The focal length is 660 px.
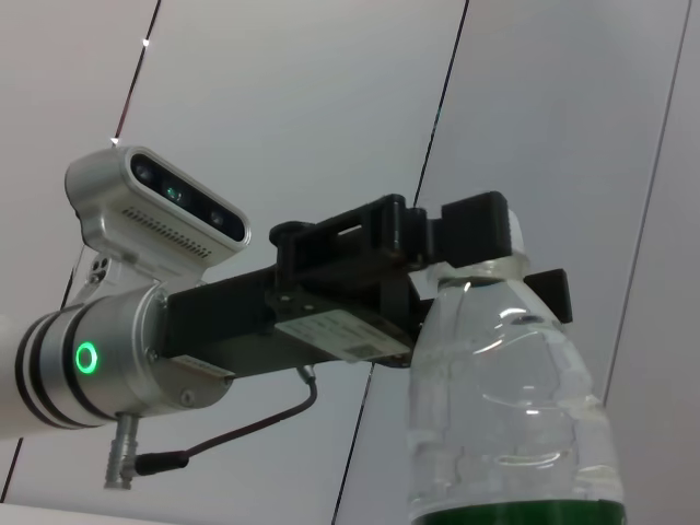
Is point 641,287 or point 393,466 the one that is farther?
point 393,466

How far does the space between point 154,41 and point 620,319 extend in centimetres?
60.7

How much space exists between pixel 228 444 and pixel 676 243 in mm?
569

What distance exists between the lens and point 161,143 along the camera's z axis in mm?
801

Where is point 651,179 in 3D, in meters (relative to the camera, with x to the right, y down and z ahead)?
(0.264, -0.076, 0.600)

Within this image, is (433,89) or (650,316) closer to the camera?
(650,316)

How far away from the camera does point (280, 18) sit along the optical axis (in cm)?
86.4

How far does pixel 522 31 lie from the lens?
0.845m

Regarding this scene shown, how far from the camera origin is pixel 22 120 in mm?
741

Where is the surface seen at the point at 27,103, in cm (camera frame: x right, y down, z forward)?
(-36.6, -17.9, 74.3)

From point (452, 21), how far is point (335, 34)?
0.190 m

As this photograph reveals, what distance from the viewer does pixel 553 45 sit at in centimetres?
78.0

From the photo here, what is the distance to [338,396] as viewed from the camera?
903 mm

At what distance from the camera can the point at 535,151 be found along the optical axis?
75.3 cm

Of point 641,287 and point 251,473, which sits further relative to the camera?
point 251,473

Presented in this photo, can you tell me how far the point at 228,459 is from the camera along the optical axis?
2.758 ft

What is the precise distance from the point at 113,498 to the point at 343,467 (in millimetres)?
295

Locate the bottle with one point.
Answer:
[505,395]
